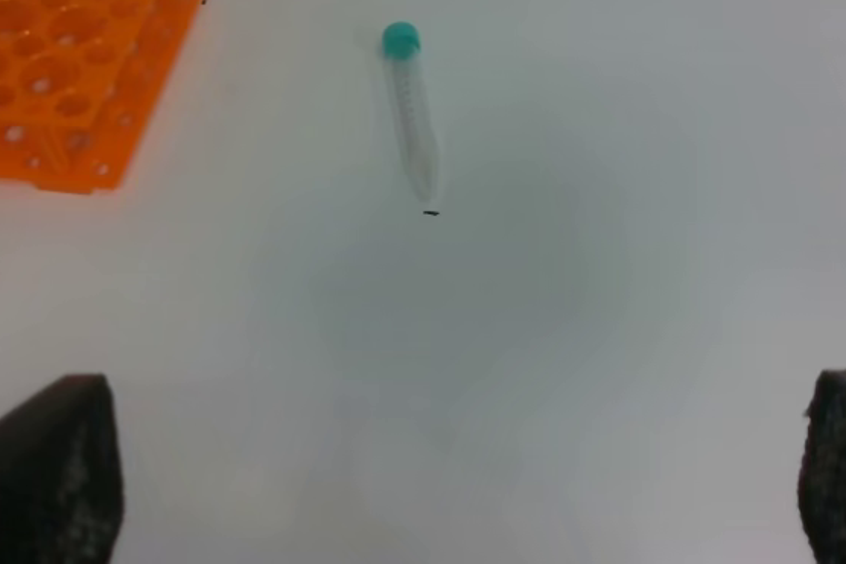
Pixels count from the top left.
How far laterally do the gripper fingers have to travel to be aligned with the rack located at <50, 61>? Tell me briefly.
For the rack located at <50, 61>: 178 mm left.
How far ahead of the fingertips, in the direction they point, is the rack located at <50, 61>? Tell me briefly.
Close to 351 mm.
